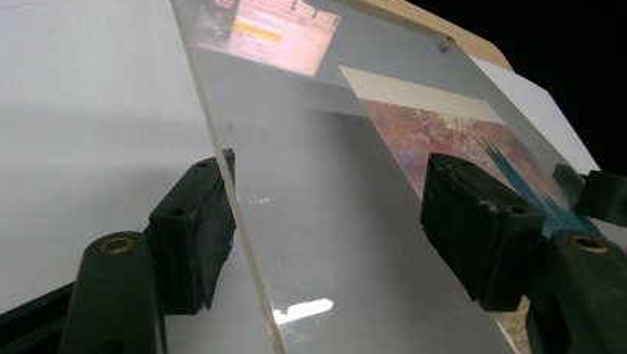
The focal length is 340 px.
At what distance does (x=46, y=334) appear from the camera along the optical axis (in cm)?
5.3

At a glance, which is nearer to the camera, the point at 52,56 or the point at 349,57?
the point at 52,56

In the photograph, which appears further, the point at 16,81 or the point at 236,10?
the point at 236,10

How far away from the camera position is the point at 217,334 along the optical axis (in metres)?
0.099

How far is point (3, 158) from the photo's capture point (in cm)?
9.0

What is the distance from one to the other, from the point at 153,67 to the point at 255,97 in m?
0.040

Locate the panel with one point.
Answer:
[319, 258]

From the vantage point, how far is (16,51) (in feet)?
0.345

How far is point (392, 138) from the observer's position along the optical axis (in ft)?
0.427

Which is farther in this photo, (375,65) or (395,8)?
(395,8)

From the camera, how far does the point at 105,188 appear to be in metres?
0.101

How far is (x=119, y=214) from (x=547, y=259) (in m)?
0.108

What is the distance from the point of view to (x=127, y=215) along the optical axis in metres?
0.101

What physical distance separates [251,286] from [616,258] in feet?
0.285

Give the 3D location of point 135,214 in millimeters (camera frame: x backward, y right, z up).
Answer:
(-102, -54, -11)

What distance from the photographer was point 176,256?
0.065 metres

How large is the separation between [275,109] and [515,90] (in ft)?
1.087

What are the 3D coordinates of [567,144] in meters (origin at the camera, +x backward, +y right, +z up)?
(-0.394, 0.290, 0.037)
